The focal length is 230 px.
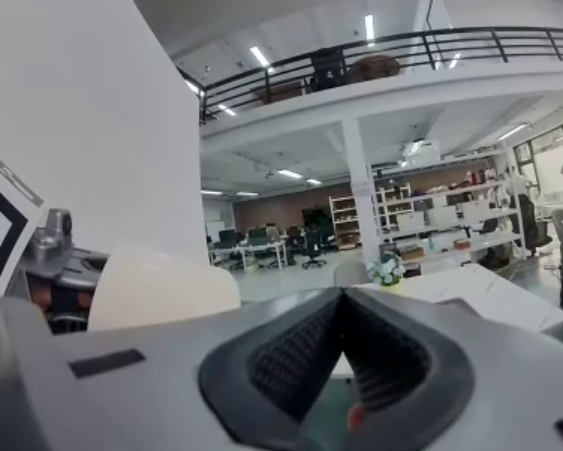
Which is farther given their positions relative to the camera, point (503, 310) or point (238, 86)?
point (238, 86)

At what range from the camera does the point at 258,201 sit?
7.068m

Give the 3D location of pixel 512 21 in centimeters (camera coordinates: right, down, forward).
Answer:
(382.7, -345.2, 154.4)

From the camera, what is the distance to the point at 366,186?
2.688 meters

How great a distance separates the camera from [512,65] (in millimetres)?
1522

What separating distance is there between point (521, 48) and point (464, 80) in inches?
64.43

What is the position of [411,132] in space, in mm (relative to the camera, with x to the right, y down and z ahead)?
(2639, -1892, 3883)

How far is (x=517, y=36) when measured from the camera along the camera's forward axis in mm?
1516

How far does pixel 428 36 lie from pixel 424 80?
1391 mm

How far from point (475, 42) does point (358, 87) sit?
2.265 meters

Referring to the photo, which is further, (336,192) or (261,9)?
(336,192)

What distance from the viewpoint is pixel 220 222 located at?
7279mm

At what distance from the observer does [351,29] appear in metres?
4.328

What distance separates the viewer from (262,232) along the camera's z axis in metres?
6.615

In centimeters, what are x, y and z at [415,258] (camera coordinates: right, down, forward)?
(170.6, 49.2, 263.6)

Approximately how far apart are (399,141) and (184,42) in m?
5.313

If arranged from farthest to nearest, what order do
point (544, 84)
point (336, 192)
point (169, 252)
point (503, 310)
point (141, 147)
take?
1. point (336, 192)
2. point (544, 84)
3. point (169, 252)
4. point (141, 147)
5. point (503, 310)

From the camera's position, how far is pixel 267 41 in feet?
16.482

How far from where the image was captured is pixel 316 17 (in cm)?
411.9

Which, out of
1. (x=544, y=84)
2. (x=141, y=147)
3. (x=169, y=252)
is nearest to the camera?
(x=141, y=147)

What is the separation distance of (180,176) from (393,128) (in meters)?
3.886

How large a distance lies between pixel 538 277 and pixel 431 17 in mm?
5165

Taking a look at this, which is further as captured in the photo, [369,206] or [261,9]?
[261,9]
